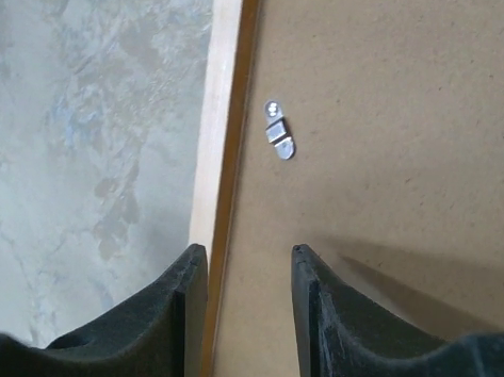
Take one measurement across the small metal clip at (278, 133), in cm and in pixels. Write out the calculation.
Actual size ≈ 2.4 cm
Opposite edges: (267, 103), (287, 159)
Size in pixels = sqrt((287 - 267)^2 + (159 - 103)^2) = 59 px
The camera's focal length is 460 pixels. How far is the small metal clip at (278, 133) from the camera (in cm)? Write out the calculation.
Distance = focal length * actual size / size in pixels = 460 * 2.4 / 59 = 18.7 cm
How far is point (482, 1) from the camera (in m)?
0.126
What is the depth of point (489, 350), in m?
0.033
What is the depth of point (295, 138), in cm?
17.4
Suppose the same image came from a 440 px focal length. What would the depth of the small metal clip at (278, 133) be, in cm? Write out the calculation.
Distance = focal length * actual size / size in pixels = 440 * 2.4 / 59 = 17.9 cm
